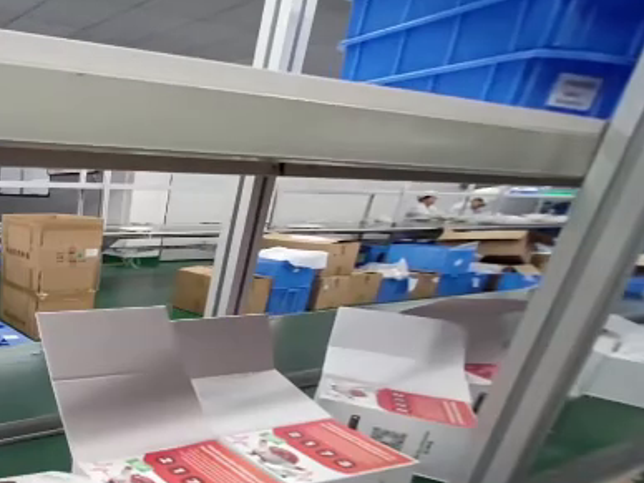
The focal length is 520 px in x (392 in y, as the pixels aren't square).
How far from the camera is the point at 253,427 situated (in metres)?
0.61

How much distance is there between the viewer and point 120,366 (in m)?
0.52

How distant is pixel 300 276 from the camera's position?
4.38 m

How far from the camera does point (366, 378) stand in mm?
860

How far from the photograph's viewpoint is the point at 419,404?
795 millimetres

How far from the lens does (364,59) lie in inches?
25.37

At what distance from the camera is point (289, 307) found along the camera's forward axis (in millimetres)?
4312

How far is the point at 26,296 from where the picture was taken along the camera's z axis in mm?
2570

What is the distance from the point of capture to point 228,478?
476 mm
